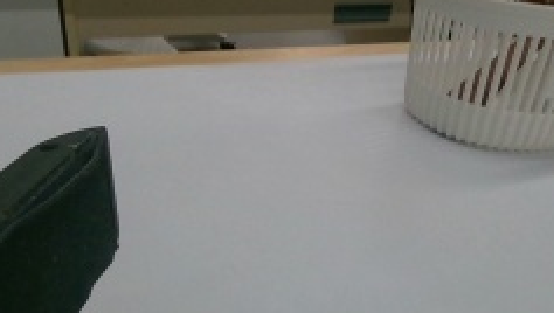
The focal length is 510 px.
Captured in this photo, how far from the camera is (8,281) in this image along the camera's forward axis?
63 mm

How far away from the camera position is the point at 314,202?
0.28 meters

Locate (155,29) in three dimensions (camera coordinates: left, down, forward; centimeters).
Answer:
(35.1, -37.0, 146.0)

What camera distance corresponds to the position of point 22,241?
0.07 metres

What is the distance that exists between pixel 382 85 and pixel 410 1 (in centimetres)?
138.4

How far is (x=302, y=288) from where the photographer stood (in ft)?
0.73

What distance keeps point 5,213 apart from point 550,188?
0.31 meters

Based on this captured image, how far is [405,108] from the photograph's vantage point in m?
0.38

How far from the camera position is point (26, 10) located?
129.1 centimetres

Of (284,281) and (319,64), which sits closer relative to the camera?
(284,281)

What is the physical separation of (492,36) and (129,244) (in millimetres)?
236

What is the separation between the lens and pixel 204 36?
152.3 cm

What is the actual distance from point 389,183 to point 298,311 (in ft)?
0.38

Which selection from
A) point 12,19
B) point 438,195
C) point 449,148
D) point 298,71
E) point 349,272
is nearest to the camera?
point 349,272

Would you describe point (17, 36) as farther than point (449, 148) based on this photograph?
Yes

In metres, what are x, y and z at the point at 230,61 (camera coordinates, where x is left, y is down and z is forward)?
(0.044, -0.091, 0.482)

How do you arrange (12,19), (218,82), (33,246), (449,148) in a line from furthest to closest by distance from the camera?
(12,19)
(218,82)
(449,148)
(33,246)

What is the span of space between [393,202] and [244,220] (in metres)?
0.08

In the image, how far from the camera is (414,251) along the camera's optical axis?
247 mm

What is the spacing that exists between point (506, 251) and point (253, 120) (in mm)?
185

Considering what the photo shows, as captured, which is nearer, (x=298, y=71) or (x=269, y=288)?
(x=269, y=288)

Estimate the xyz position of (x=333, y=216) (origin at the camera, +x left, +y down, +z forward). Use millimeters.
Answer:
(-29, 31, 267)

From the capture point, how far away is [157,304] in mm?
210
